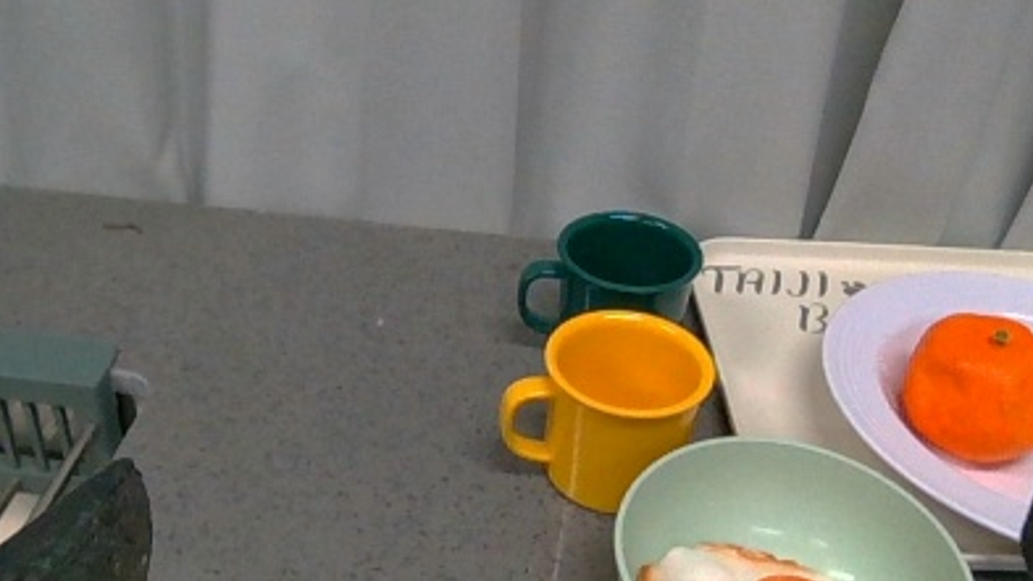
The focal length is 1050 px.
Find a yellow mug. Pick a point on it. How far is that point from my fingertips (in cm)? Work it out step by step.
Where the fingertips would meet: at (587, 497), depth: about 10.2 cm
Yellow mug: at (626, 382), depth: about 50.6 cm
Forward = object depth - fingertip depth = 50.6 - 10.2 = 40.4 cm
Right of the fingertips: about 6.0 cm
Down from the fingertips: about 1.8 cm
Total distance = sqrt(forward^2 + right^2 + down^2) = sqrt(40.4^2 + 6.0^2 + 1.8^2) = 40.9 cm
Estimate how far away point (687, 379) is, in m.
0.48
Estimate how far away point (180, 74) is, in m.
0.68
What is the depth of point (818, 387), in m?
0.58
